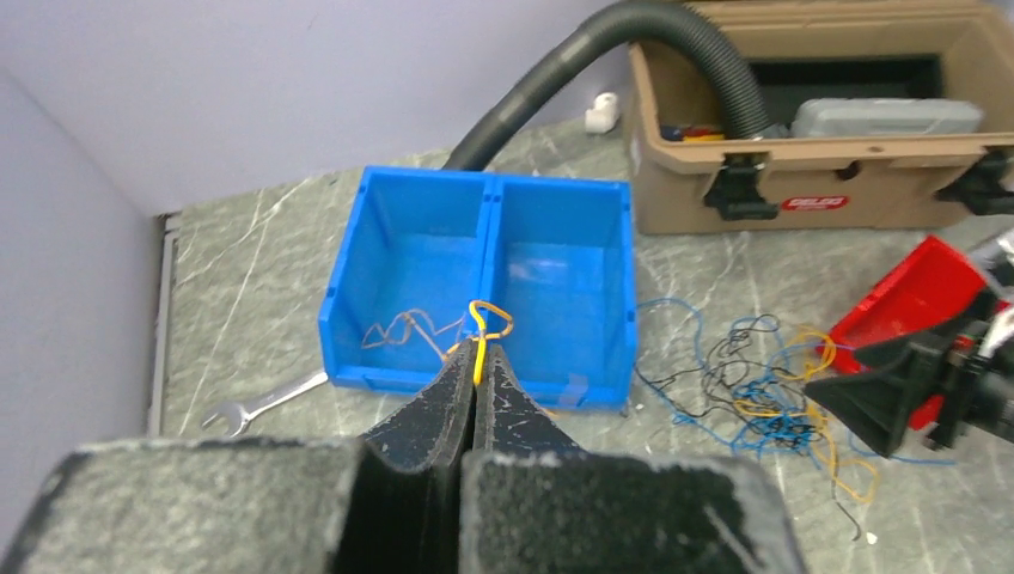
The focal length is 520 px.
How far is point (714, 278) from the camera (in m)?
0.642
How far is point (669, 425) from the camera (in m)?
0.553
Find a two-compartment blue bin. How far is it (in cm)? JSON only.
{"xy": [515, 242], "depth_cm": 67.1}
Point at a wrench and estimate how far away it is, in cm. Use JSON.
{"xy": [237, 411], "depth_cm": 57.2}
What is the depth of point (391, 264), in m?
0.658
